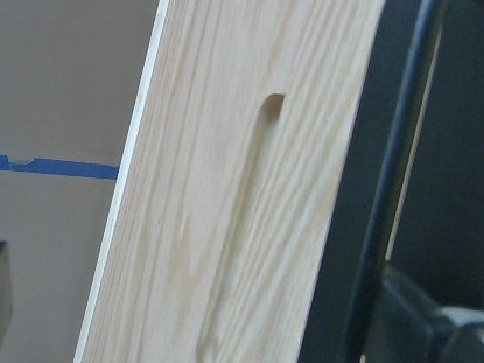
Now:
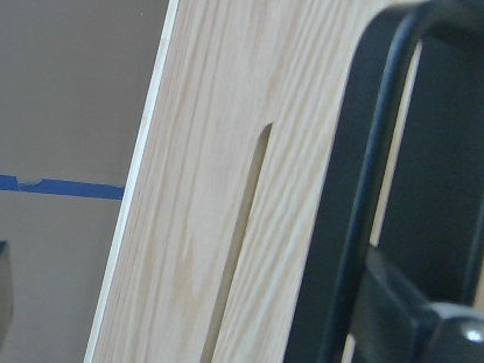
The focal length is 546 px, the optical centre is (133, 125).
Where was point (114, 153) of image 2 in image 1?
[108, 132]
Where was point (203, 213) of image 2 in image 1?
[201, 189]
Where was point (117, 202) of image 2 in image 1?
[111, 182]
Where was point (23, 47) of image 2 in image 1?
[14, 21]
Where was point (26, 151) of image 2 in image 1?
[17, 129]
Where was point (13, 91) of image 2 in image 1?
[3, 67]
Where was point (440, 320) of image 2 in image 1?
on the gripper
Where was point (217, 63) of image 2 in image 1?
[215, 35]
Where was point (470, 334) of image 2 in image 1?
on the gripper
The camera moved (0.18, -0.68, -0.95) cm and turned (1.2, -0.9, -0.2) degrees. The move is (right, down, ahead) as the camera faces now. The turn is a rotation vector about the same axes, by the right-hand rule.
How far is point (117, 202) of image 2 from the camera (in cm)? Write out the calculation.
Match in image 1: (111, 182)
Lens distortion: small
Corrected for the turn = (111, 182) rotated by (-1.2, 0.9, 0.2) degrees = (119, 193)
Shift in y = 193 - 202 = -9 px, too small to triangulate
Depth by eye ~ 37.6 cm
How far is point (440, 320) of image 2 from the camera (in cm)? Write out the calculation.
Match in image 1: it moves with the camera, so can't triangulate
Depth by eye ~ 10.8 cm
